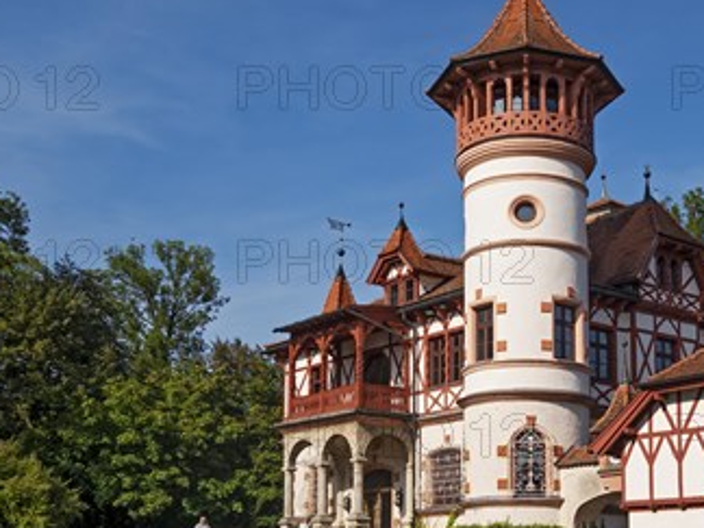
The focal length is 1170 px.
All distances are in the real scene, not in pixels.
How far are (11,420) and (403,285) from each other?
14.8m

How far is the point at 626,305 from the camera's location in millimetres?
36170

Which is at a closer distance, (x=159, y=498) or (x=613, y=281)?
(x=613, y=281)

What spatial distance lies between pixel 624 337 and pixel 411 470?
8175 mm

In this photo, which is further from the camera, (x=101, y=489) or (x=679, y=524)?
(x=101, y=489)

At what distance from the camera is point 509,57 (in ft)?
110

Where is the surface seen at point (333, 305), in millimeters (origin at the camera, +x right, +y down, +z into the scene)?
(-713, 1635, 46237)

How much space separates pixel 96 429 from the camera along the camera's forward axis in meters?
44.0

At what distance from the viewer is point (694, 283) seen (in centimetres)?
3866

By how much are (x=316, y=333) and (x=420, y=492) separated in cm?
721

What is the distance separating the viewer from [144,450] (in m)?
44.4

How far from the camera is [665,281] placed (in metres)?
37.6

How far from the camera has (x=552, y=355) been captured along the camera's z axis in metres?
32.8

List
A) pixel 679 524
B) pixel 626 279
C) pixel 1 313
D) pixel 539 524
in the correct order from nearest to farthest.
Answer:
pixel 679 524 < pixel 539 524 < pixel 626 279 < pixel 1 313

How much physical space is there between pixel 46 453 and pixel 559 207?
21772 mm

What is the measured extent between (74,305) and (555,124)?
20.9 m

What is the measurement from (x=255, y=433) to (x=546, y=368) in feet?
64.3

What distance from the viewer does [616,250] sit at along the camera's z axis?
37623mm

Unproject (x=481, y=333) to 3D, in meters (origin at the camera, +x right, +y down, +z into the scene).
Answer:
(3.79, 2.03, 33.96)

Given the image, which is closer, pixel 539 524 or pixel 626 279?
pixel 539 524

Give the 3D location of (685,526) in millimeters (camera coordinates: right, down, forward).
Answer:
(7287, 5744, 24765)

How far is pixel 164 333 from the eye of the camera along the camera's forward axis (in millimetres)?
54728

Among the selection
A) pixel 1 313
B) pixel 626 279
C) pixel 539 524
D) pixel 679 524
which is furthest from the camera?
pixel 1 313
